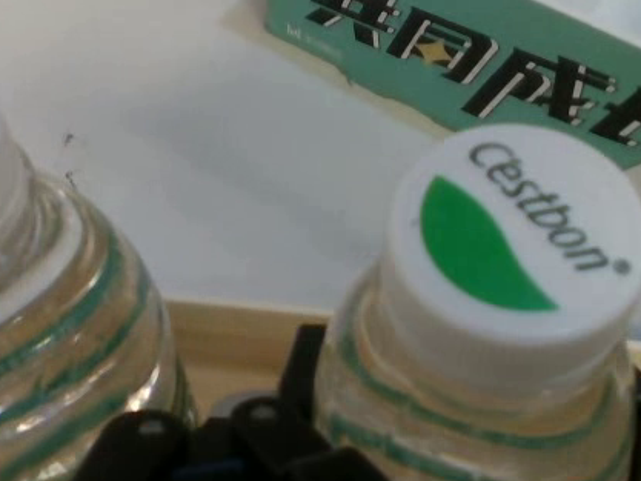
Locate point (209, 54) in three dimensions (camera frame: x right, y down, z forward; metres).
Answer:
(-0.046, -0.078, 0.384)

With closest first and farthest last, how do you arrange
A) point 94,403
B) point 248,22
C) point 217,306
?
point 94,403
point 217,306
point 248,22

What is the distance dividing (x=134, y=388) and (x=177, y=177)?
182mm

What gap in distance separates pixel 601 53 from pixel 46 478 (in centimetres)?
20.9

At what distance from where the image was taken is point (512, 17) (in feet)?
0.99

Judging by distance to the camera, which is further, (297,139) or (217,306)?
(297,139)

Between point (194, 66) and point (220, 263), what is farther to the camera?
point (194, 66)

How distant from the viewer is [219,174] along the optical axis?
1.166 feet

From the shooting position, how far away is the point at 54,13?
39.5 centimetres

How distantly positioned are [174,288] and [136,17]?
0.431 feet

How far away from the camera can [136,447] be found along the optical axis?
0.416ft

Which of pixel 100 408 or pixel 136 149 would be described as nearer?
pixel 100 408

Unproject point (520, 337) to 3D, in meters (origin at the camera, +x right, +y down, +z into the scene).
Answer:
(0.024, 0.011, 0.113)

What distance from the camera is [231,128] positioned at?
0.37 meters

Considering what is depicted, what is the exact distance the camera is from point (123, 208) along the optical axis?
34.8cm

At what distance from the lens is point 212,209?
348 millimetres

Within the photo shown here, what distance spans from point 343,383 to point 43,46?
11.42 inches

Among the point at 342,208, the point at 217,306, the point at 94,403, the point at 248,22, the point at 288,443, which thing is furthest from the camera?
the point at 248,22

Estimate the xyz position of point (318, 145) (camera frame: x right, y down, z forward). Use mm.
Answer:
(-1, -37, 362)

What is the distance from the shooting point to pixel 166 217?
347mm

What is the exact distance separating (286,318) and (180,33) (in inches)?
5.83

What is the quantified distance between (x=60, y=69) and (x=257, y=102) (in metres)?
0.08

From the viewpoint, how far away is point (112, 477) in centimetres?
12.1
